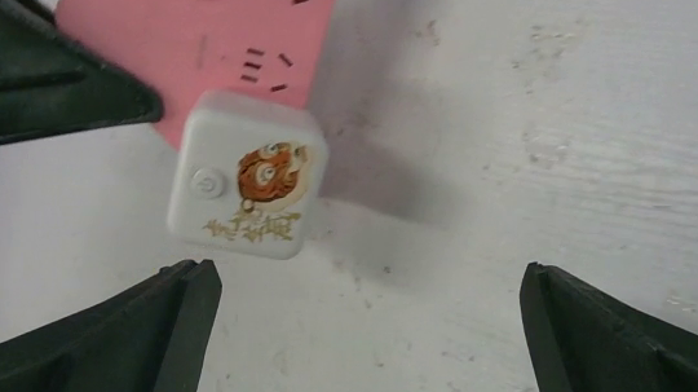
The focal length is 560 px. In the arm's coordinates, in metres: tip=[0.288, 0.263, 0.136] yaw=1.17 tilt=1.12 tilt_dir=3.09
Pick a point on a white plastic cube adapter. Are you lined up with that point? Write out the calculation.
White plastic cube adapter: pixel (255, 150)
Where the gripper would land if lowered vertically: (536, 275)
Error right in the image ≈ -0.069 m
Error up in the image ≈ 0.047 m
Image right, in the arm's axes = (cos(yaw), sin(yaw)) = (cos(1.17), sin(1.17)) = (0.390, 0.921)
Image up, in the arm's axes = (-sin(yaw), cos(yaw)) = (-0.921, 0.390)
Move = error right * image right + error up * image up = -0.069 * (0.390, 0.921) + 0.047 * (-0.921, 0.390) = (-0.070, -0.045) m
New position = tip + move = (0.288, 0.263) + (-0.070, -0.045) = (0.218, 0.218) m
Distance to move = sqrt((-0.070)^2 + (-0.045)^2) = 0.083 m
Lined up (within 0.02 m)? 0.083 >= 0.02, so no
